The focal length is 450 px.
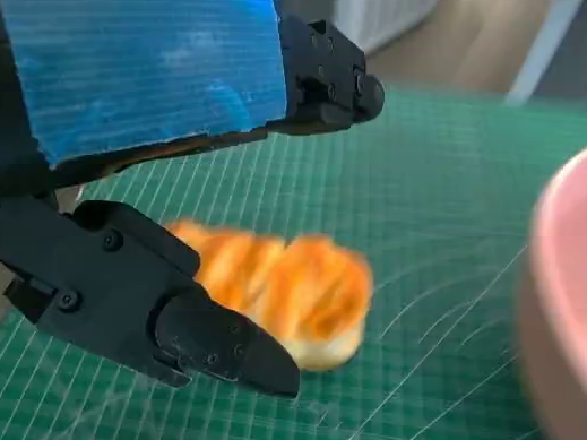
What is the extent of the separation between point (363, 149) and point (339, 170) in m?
0.026

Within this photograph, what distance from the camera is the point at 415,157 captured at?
0.301 m

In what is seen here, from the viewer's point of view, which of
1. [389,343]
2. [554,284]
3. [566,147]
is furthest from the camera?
[566,147]

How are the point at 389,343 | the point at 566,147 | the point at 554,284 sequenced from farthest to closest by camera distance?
1. the point at 566,147
2. the point at 389,343
3. the point at 554,284

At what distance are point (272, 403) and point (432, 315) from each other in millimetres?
93

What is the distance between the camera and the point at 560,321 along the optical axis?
0.143m

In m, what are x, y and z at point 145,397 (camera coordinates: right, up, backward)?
(-0.067, -0.080, -0.203)

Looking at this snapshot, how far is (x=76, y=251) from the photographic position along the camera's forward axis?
0.075 m

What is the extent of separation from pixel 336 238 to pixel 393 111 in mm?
127

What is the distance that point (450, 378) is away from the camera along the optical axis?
0.697ft

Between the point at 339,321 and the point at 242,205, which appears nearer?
the point at 339,321

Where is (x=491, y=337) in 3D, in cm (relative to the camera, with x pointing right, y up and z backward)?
(10.0, -5.9, -22.5)

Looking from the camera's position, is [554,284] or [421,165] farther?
[421,165]

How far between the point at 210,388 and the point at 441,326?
11.8 centimetres

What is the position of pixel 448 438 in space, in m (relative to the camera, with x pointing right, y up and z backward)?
(0.068, -0.095, -0.197)

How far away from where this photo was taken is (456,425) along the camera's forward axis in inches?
7.87

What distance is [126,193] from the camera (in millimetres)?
274

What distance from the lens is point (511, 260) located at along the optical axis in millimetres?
253

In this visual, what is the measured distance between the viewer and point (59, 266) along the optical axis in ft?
0.240

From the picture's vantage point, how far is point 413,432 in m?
0.198

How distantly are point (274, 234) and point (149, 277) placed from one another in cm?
17.4

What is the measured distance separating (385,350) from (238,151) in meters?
0.160

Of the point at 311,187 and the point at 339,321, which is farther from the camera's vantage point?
the point at 311,187
